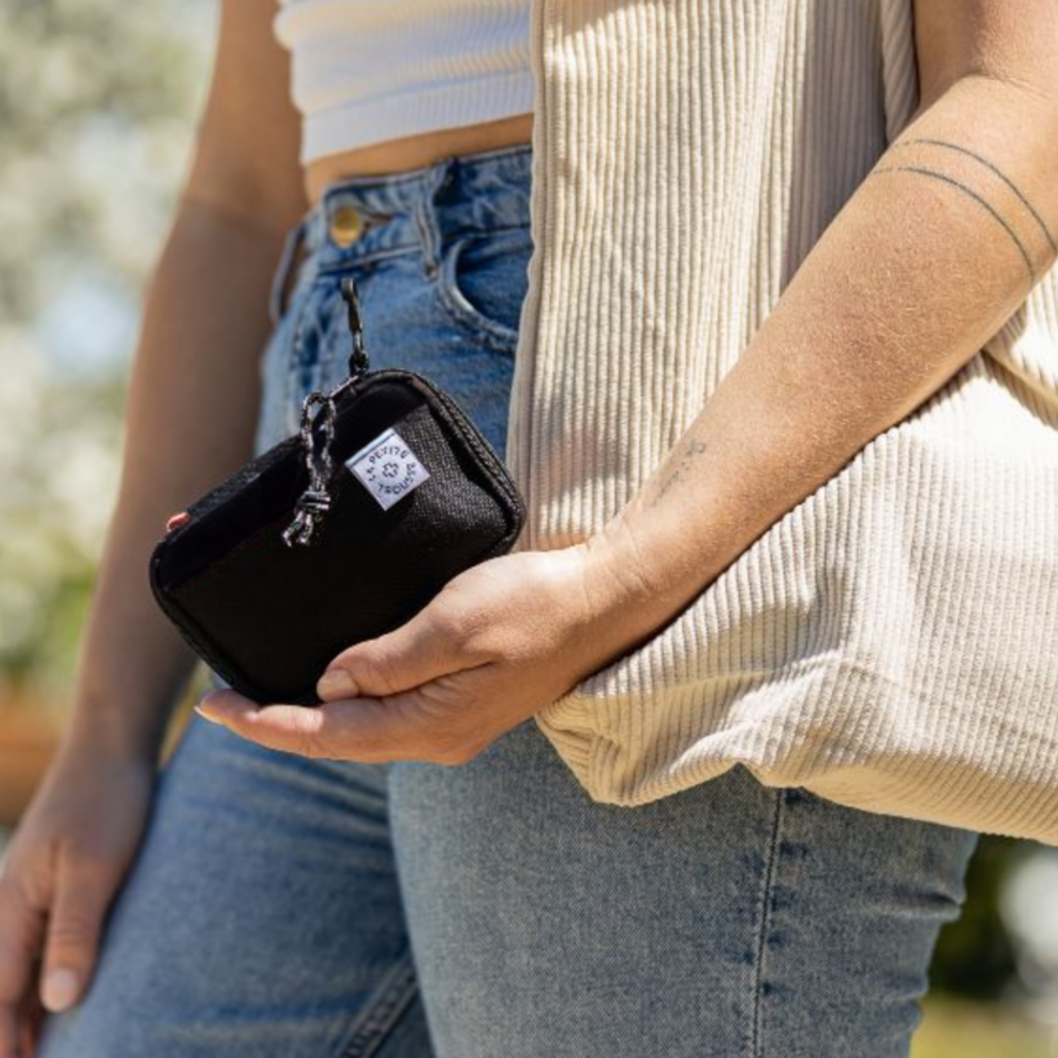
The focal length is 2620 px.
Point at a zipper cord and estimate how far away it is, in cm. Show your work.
Location: (321, 458)
Edge pixels: (299, 543), (354, 281)
Size in the image = √((354 - 299)² + (543 - 281)²) = 268 px
True size ≈ 9.6 cm
Depth = focal length × true size / size in the image = 2620 × 9.6 / 268 = 93.9 cm
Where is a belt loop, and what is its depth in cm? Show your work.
Location: (430, 212)
Edge pixels: (426, 273), (441, 159)
Size in the image = √((441 - 426)² + (273 - 159)²) = 115 px
True size ≈ 4.6 cm
Depth = focal length × true size / size in the image = 2620 × 4.6 / 115 = 104.8 cm
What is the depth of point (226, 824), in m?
1.196
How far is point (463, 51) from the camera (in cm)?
104.1
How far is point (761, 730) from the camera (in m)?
0.895
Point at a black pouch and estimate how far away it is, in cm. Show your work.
Location: (335, 529)
Edge pixels: (190, 645), (471, 422)
Size in the image = √((471 - 190)² + (645 - 422)²) = 359 px
True size ≈ 13.1 cm
Depth = focal length × true size / size in the image = 2620 × 13.1 / 359 = 95.6 cm
